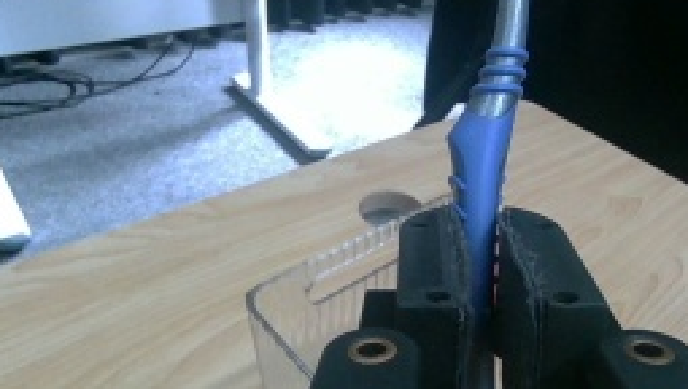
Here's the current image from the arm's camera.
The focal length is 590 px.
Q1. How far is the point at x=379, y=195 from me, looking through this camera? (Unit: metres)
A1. 0.457 m.

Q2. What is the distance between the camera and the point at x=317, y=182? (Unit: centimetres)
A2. 47.1 cm.

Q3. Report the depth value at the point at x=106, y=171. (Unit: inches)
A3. 60.9 in.

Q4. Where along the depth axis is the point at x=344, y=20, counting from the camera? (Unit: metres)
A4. 2.479 m.

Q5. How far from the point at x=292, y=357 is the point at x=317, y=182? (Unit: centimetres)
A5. 29.2 cm.

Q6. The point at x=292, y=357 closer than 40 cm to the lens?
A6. Yes.

